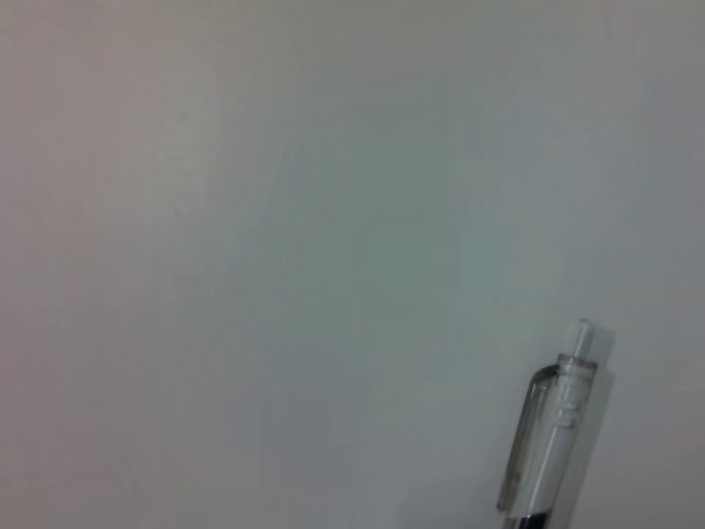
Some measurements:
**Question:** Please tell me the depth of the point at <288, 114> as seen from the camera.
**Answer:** 24.0 centimetres.

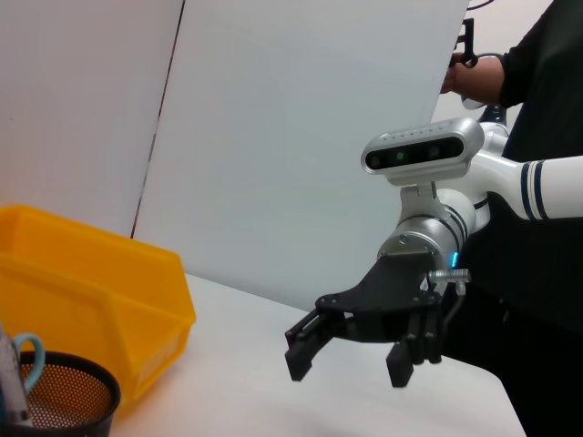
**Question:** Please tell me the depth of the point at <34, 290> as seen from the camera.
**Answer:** 44.4 centimetres.

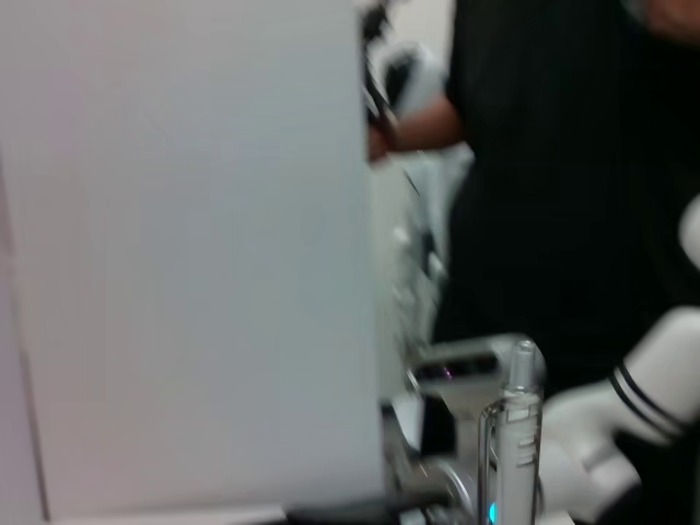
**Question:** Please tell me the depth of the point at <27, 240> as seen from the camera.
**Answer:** 71.6 centimetres.

